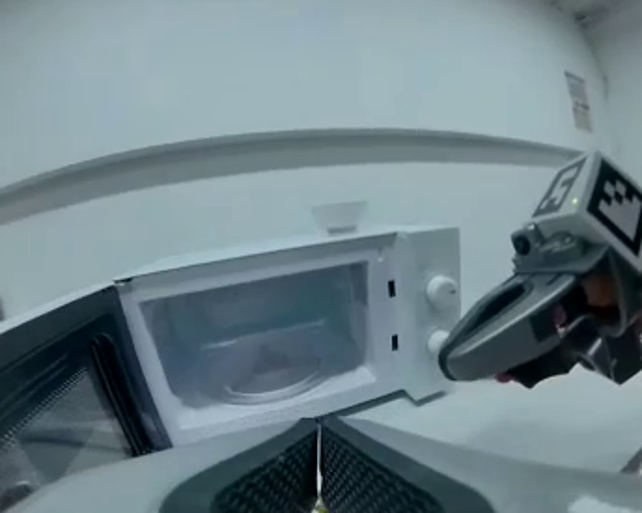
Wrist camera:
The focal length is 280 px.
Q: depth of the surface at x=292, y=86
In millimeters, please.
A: 1278 millimeters from the camera.
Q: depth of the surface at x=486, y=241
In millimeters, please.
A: 1813 millimeters from the camera.
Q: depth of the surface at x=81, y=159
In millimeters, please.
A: 1058 millimeters from the camera.
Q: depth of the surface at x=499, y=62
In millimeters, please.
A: 1606 millimeters from the camera.
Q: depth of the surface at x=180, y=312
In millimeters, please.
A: 526 millimeters from the camera.
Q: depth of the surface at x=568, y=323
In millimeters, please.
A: 144 millimeters from the camera.
